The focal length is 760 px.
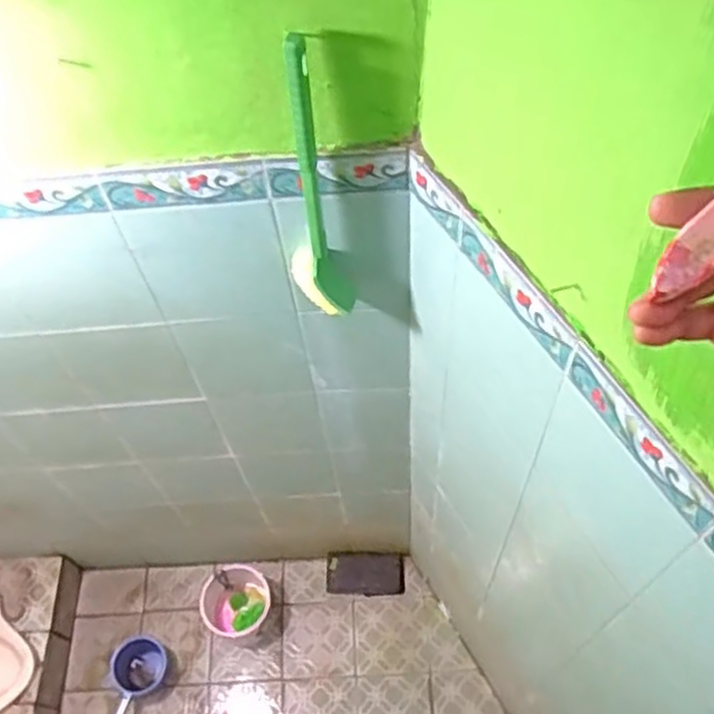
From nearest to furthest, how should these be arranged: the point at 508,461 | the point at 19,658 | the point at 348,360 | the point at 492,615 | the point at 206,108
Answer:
the point at 206,108 → the point at 508,461 → the point at 348,360 → the point at 492,615 → the point at 19,658

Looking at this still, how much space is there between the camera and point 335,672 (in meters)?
2.196

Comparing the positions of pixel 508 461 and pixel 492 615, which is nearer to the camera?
pixel 508 461

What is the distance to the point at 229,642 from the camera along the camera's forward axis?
2228mm

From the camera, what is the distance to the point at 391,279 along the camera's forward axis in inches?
44.89

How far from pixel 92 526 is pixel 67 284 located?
4.164ft

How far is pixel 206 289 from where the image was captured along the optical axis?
115.7 cm

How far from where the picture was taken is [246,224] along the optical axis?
104.0 centimetres

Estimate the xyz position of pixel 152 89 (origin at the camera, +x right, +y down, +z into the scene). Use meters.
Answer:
(-0.226, -0.295, 0.834)

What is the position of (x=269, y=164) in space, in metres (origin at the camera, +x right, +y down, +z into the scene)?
(-0.107, -0.237, 0.930)

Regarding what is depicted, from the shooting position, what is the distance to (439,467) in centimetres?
153.3

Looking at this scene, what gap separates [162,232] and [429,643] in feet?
5.290

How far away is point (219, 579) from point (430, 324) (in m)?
1.389

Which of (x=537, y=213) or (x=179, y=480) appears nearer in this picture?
(x=537, y=213)

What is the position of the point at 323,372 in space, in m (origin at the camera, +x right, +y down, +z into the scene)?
(-0.060, 0.028, 1.351)

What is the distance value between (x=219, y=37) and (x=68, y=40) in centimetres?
16.6

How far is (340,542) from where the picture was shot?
7.353 feet

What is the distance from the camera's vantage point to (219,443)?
1.600 m

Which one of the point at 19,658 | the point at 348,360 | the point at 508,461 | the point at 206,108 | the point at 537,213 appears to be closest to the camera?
the point at 537,213

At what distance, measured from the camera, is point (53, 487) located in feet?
6.591

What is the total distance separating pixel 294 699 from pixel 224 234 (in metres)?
1.598

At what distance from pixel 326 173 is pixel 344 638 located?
1667mm

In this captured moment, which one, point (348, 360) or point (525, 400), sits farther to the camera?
point (348, 360)
